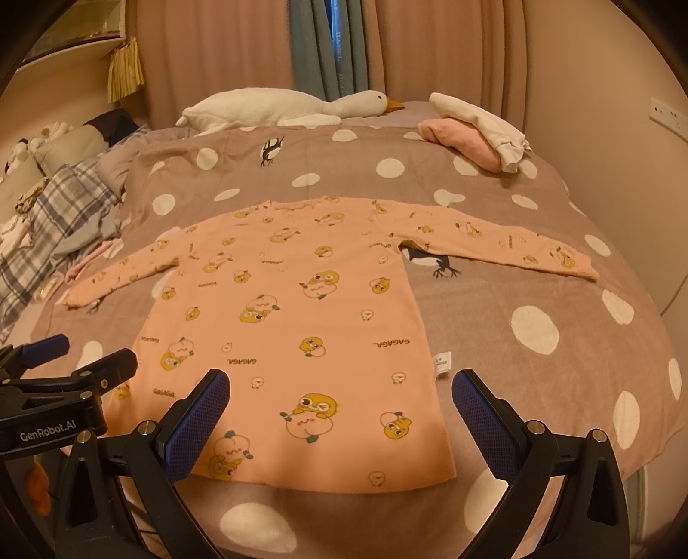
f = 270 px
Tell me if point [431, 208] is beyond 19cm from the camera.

Yep.

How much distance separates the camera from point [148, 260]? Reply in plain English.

The depth is 40.6cm.

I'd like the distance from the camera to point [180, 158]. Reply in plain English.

Somewhere near 58.1cm.

